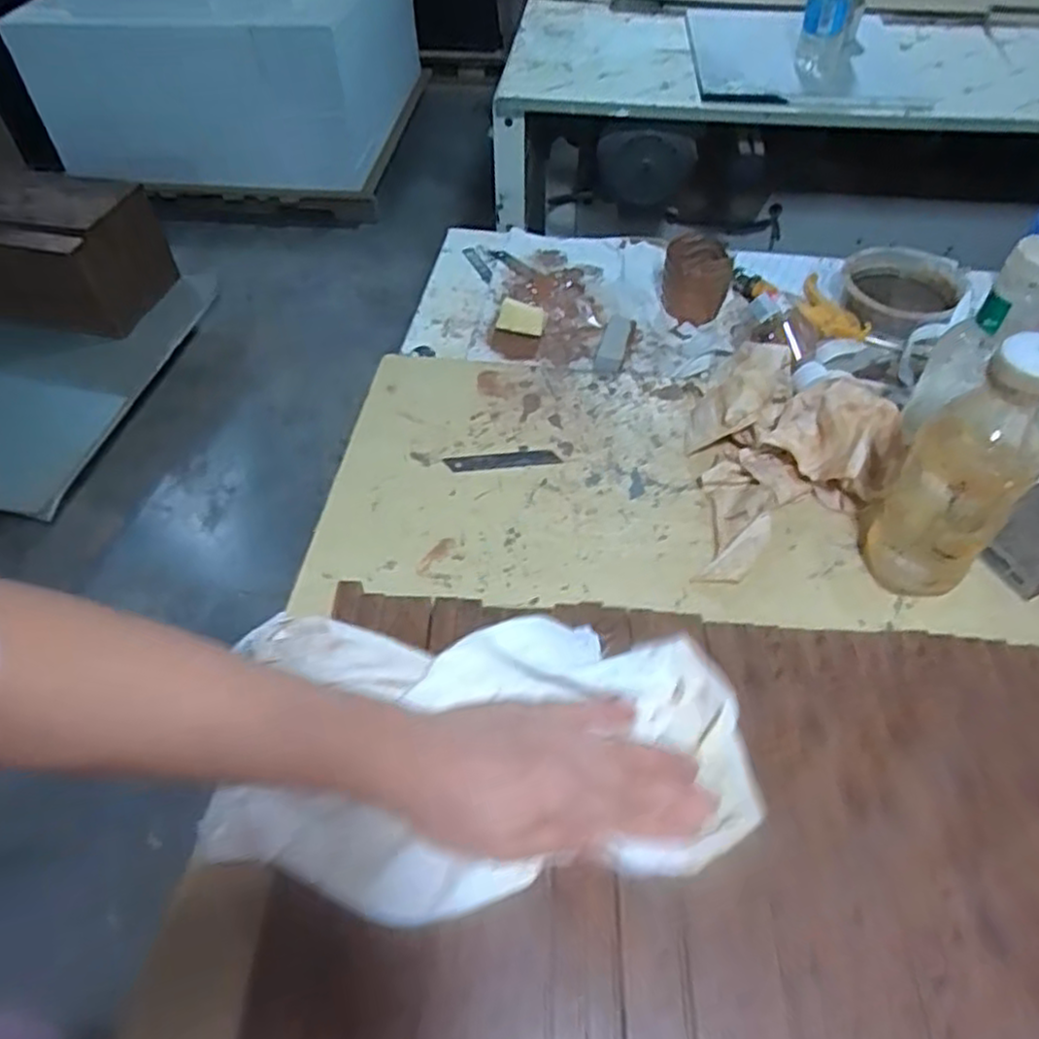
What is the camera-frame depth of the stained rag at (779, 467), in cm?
61.5
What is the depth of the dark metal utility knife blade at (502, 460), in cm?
65.1
